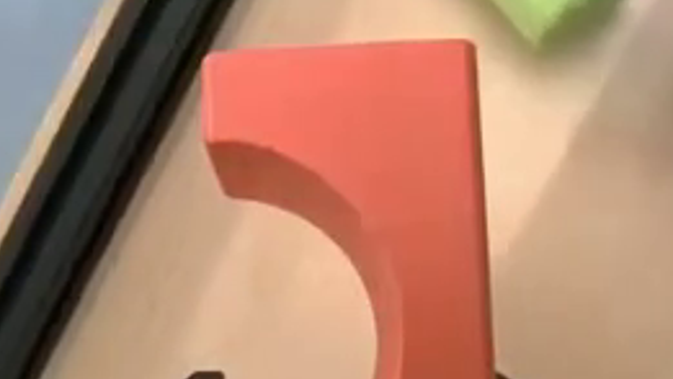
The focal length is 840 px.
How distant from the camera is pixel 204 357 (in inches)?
8.72

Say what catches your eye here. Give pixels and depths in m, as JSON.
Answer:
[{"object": "red wooden arch block", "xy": [439, 328], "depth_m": 0.077}]

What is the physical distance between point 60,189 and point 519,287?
0.401 ft

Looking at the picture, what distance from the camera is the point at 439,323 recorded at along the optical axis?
77 millimetres

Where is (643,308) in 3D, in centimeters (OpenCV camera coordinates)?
(7.2, 2.9, 20.5)

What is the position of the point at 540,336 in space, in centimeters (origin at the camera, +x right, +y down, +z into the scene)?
(4.9, 3.6, 20.8)

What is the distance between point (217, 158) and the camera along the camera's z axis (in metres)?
0.088

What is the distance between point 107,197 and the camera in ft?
0.738

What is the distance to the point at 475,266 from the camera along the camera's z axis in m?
0.077

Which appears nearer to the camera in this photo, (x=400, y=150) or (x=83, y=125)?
(x=400, y=150)

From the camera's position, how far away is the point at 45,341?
8.95 inches

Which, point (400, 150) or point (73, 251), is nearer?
point (400, 150)

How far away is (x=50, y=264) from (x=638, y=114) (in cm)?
15.4

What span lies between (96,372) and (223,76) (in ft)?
0.544

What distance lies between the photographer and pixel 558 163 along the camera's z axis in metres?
0.213

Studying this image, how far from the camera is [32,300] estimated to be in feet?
0.719

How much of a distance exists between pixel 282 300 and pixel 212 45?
7.3 cm

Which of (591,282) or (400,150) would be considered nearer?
(400,150)
